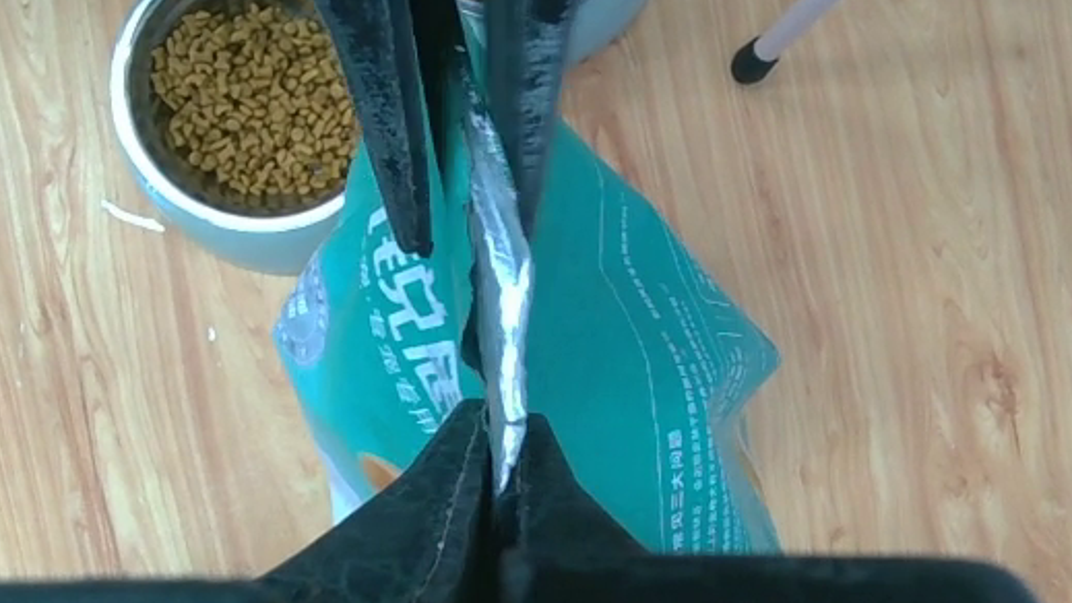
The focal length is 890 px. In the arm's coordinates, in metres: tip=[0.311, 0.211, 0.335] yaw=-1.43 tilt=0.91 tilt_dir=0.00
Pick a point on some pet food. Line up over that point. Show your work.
Pet food: pixel (246, 98)
Spot straight below the gripper: (433, 365)
Offset right in the image: about -0.090 m
Offset up in the image: about 0.131 m
Image right, in the arm's axes = (cos(yaw), sin(yaw)) = (cos(-1.43), sin(-1.43)) = (0.140, -0.990)
Image up, in the arm's axes = (-sin(yaw), cos(yaw)) = (0.990, 0.140)
Move = offset right * image right + offset up * image up = -0.090 * (0.140, -0.990) + 0.131 * (0.990, 0.140) = (0.117, 0.107) m
Target = tip + move = (0.311, 0.211) + (0.117, 0.107) = (0.428, 0.318) m
Length of the move = sqrt(0.117^2 + 0.107^2) = 0.159 m
Lined up already (within 0.02 m)? 0.159 >= 0.02, so no
